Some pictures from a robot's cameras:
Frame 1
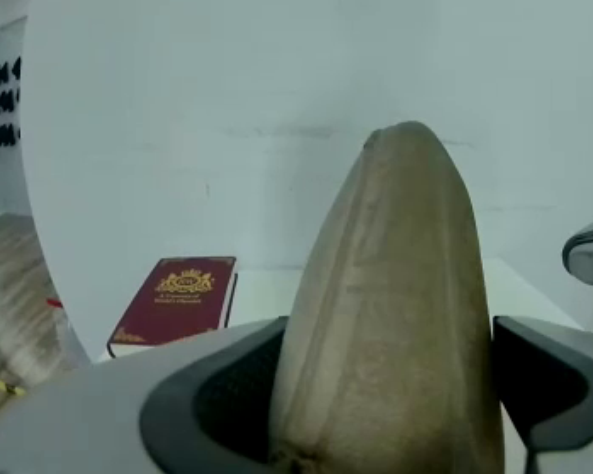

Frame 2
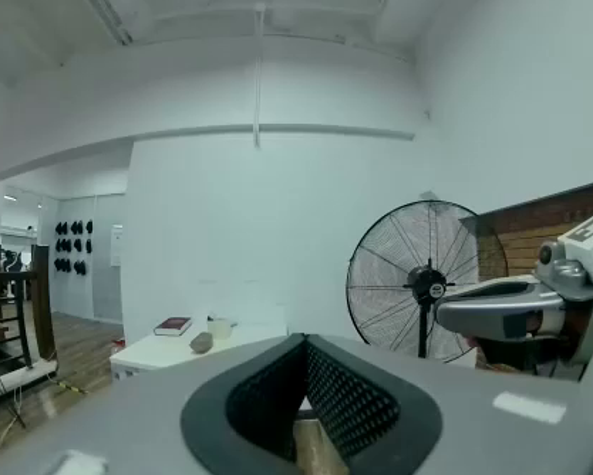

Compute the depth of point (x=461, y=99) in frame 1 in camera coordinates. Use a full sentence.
The range from the camera to point (x=461, y=99) in frame 1 is 384mm.
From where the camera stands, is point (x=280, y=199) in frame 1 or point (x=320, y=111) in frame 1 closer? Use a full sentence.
Between point (x=280, y=199) in frame 1 and point (x=320, y=111) in frame 1, the one closer to the camera is point (x=320, y=111) in frame 1.
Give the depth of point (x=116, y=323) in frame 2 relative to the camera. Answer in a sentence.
The distance from the camera to point (x=116, y=323) in frame 2 comes out to 2861mm.
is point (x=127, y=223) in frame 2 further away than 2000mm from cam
no
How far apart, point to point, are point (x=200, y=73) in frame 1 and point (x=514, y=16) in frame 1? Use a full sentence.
Taking depth into account, point (x=200, y=73) in frame 1 and point (x=514, y=16) in frame 1 are 649mm apart.
